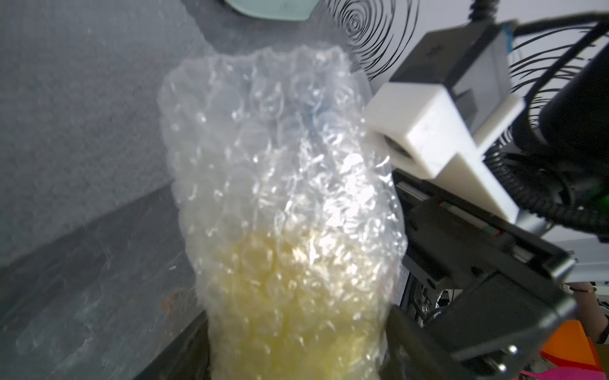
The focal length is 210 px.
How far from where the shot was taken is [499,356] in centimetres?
9.4

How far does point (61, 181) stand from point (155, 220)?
0.068m

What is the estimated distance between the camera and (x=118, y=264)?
17.1cm

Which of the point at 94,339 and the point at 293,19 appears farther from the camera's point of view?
the point at 293,19

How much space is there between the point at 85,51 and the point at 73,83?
0.037m

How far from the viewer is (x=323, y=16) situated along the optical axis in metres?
0.527

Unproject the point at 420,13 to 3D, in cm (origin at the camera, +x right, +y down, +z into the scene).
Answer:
(28.9, -40.9, 51.8)

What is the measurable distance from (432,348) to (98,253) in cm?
22.3

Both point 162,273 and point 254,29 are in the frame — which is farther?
point 254,29

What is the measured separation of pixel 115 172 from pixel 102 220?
4.0 cm

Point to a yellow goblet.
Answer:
(289, 312)

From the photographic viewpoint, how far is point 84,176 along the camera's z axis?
0.566ft

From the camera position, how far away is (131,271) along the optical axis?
0.174 meters

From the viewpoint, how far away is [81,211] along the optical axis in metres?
0.166

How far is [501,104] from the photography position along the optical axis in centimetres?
9.0

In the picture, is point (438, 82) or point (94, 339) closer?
point (438, 82)

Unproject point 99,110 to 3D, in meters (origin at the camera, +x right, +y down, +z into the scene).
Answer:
(-0.183, -0.069, 0.191)

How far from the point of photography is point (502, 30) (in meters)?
0.082
